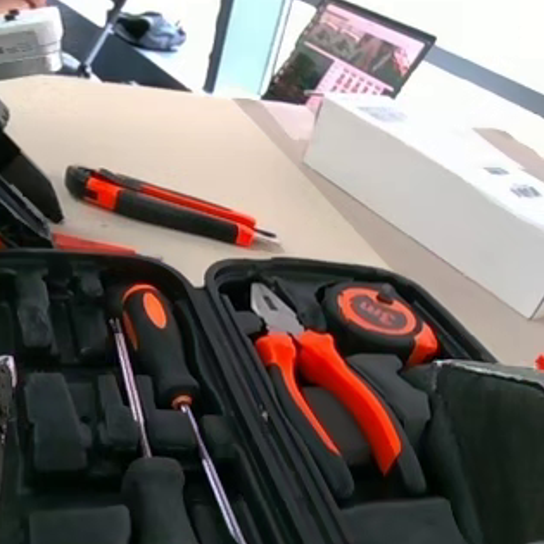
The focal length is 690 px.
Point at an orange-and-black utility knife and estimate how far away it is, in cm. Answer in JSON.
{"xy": [128, 197], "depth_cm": 46.5}
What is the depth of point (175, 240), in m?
0.458
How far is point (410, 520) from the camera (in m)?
0.258
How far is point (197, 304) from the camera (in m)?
0.340
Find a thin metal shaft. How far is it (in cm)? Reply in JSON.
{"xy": [206, 458], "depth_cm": 27.1}
